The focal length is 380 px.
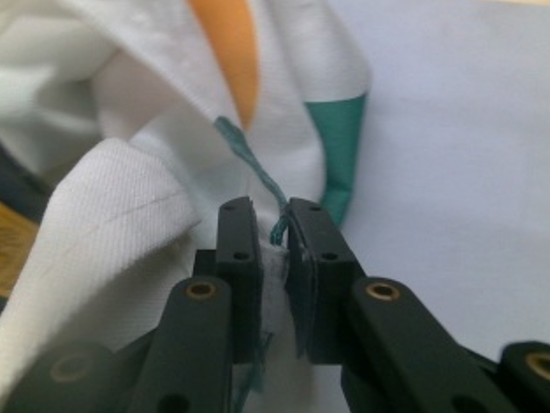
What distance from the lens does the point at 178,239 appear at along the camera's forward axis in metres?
0.09

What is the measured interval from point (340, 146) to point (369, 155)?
0.04 meters

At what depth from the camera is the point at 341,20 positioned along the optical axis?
234mm

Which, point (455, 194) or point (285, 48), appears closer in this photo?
point (285, 48)

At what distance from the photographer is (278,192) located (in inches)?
4.63

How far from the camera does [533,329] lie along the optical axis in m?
0.15

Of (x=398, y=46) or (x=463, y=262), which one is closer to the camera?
(x=463, y=262)

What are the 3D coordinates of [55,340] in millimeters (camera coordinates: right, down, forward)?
(-38, 23, 63)

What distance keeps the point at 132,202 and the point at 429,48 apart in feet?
0.65

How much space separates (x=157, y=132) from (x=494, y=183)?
145 millimetres

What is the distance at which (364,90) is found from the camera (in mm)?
174

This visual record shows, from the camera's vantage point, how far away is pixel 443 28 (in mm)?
223

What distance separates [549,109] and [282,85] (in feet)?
0.45

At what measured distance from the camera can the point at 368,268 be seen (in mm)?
164

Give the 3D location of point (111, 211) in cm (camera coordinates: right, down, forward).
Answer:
(-3.5, 0.1, 7.9)

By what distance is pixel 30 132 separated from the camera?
0.512 feet

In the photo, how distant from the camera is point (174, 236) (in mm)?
87

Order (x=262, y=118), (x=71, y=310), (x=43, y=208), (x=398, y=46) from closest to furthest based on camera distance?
(x=71, y=310)
(x=43, y=208)
(x=262, y=118)
(x=398, y=46)

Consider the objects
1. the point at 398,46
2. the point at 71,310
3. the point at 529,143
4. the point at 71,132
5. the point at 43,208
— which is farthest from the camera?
the point at 398,46

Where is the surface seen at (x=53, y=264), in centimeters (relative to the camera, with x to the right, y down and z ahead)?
(-4.3, 1.1, 7.0)

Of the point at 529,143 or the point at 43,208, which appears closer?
the point at 43,208

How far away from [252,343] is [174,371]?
0.03 meters

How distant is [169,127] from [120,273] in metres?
0.06
